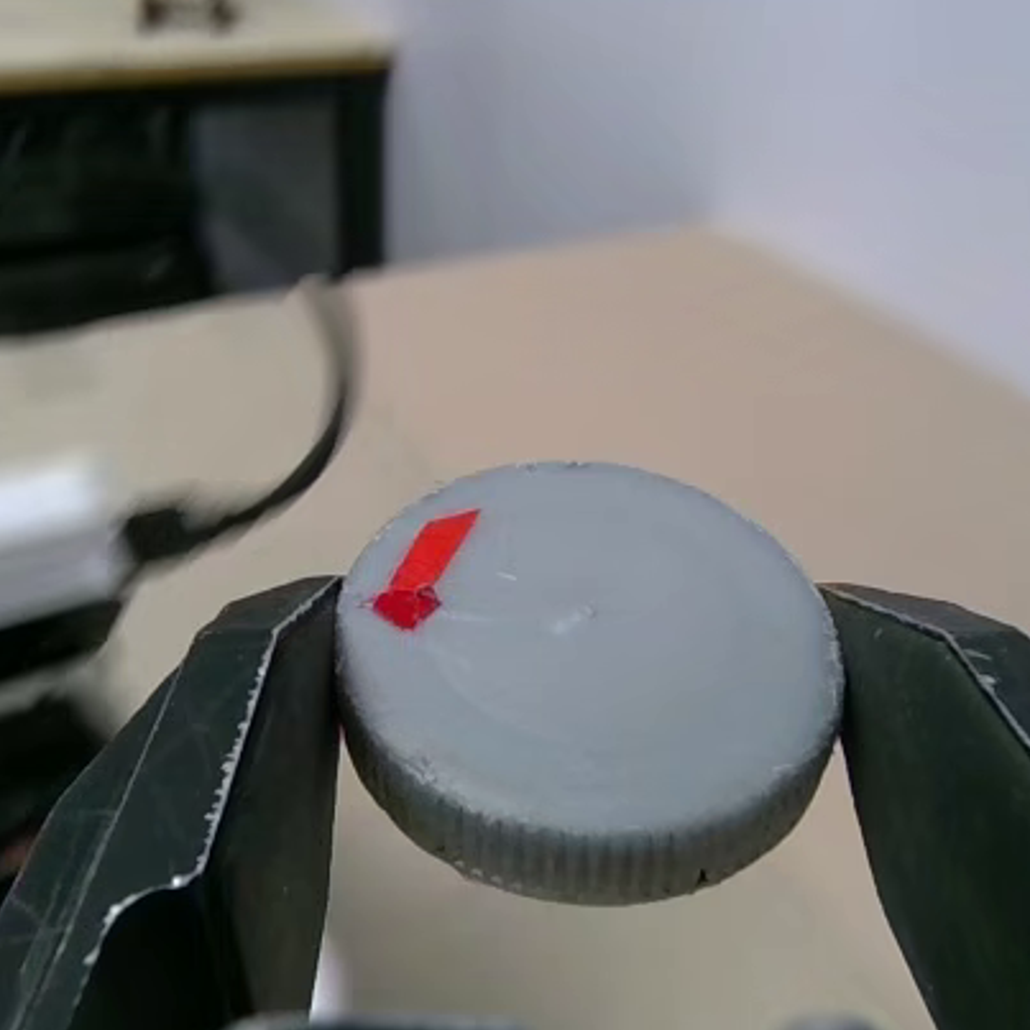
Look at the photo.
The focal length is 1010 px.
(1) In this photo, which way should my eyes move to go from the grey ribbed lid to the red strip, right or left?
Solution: left
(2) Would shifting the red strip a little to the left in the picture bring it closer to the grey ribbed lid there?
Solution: no
